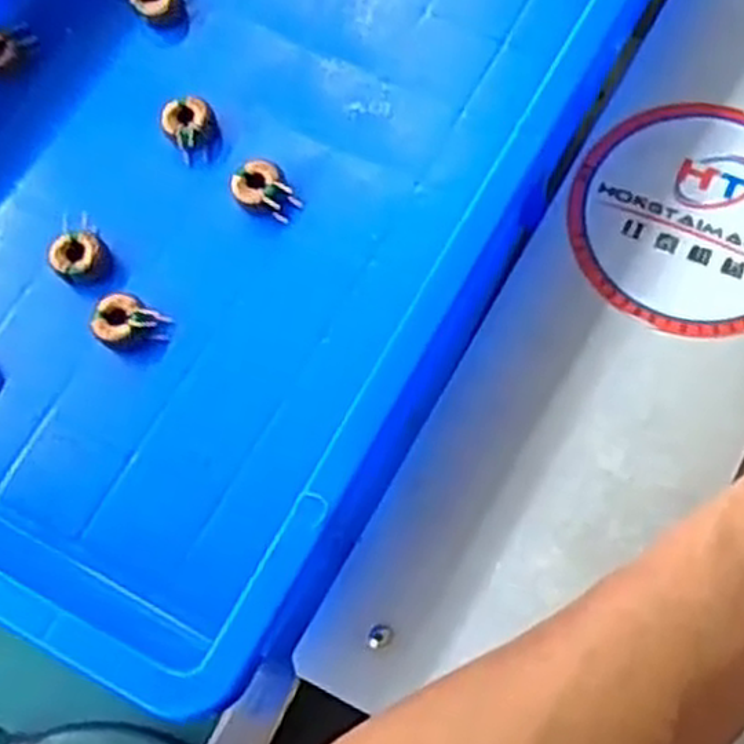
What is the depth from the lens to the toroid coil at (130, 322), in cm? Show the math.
Edges: (89, 323), (171, 323)
Actual size parallel to the image plane ≈ 3.3 cm
Size in pixels = 171 - 89 = 82 px
Focal length ≈ 1010 px
Depth = focal length × actual size / size in pixels = 1010 × 3.3 / 82 = 40.6 cm
